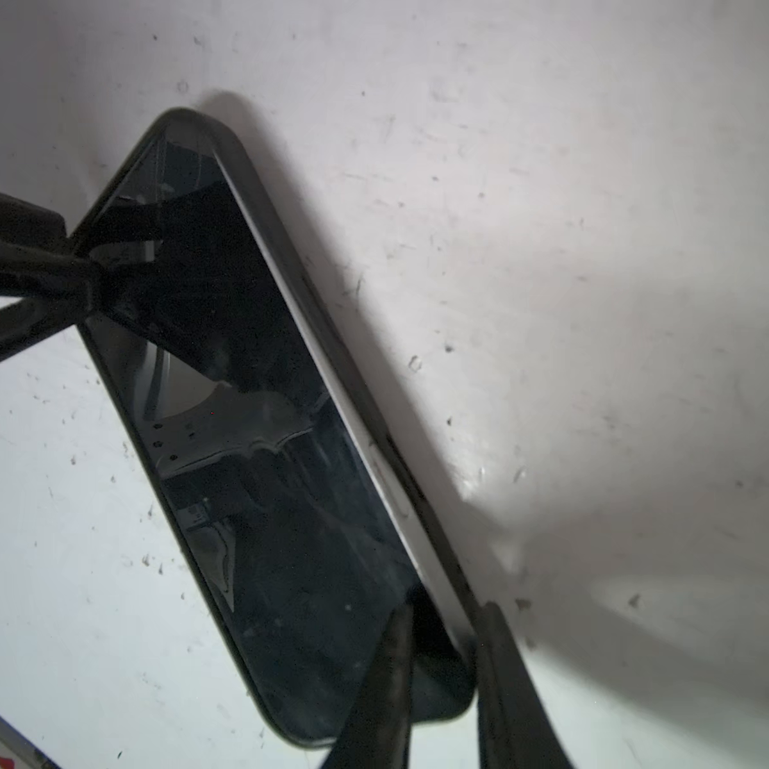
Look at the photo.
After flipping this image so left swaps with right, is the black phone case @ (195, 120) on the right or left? right
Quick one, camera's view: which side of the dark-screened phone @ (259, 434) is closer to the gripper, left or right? right
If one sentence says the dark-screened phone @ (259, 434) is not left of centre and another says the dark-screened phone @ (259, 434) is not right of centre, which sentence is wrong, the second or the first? the first
